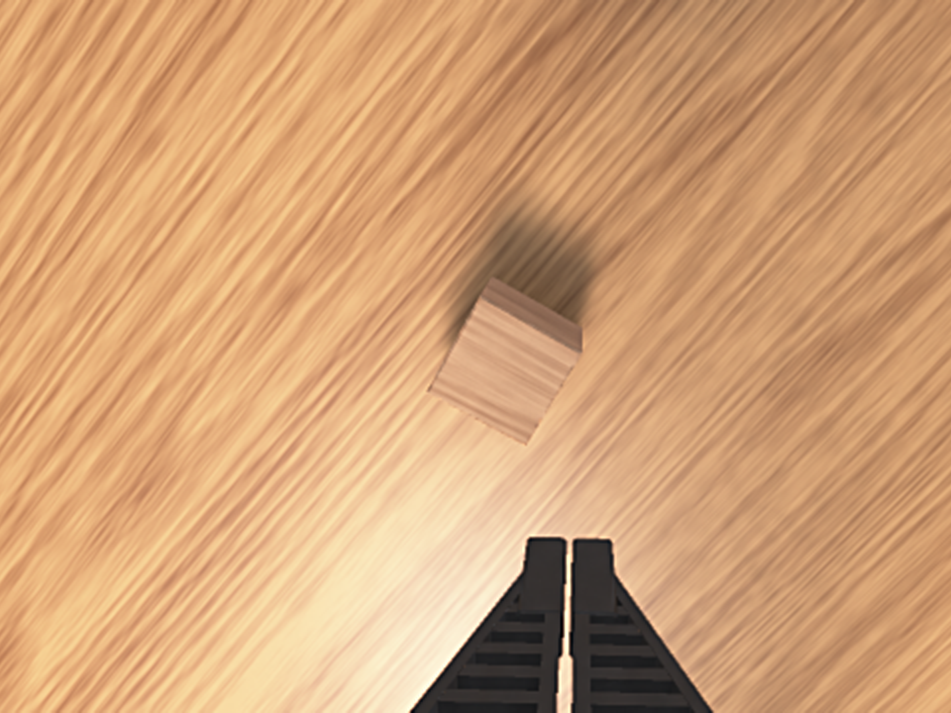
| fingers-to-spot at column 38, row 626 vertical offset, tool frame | Down by 105 mm. |
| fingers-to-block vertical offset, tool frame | Up by 12 mm. |
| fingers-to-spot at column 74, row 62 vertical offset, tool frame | Up by 105 mm. |
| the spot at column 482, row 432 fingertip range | 147 mm. |
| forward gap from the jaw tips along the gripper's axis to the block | 104 mm. |
